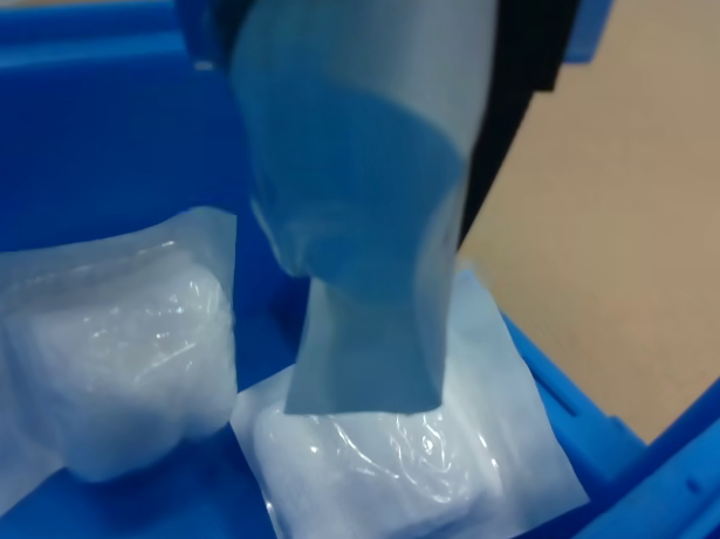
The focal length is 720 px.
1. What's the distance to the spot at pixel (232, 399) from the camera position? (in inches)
about 8.0 in
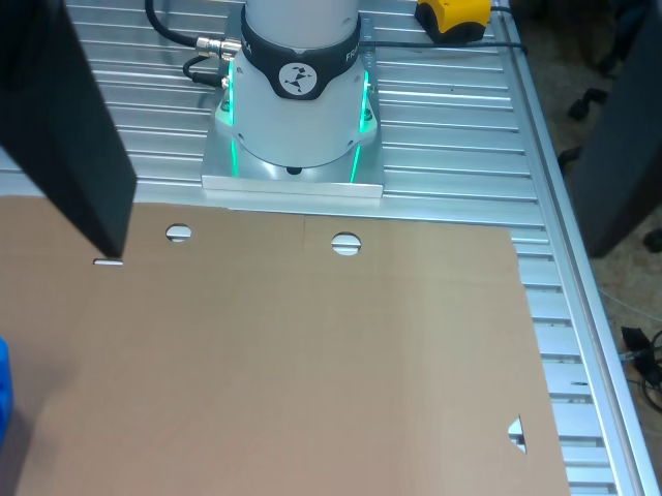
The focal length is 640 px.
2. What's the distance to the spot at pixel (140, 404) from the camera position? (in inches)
about 21.1 in
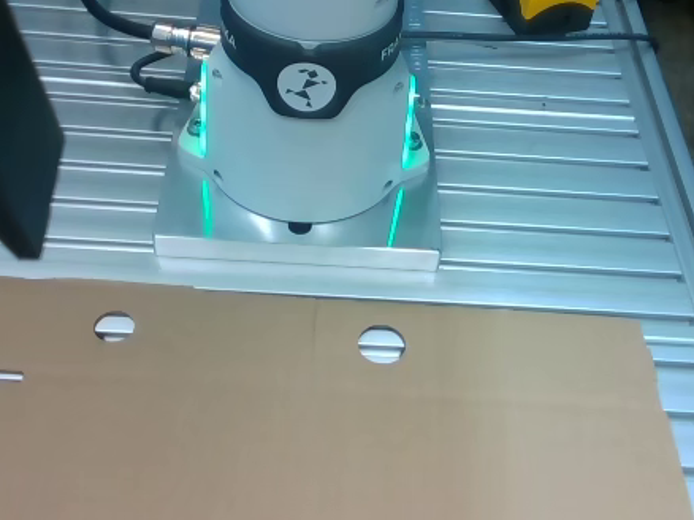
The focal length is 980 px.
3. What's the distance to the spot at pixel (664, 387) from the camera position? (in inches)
about 24.9 in
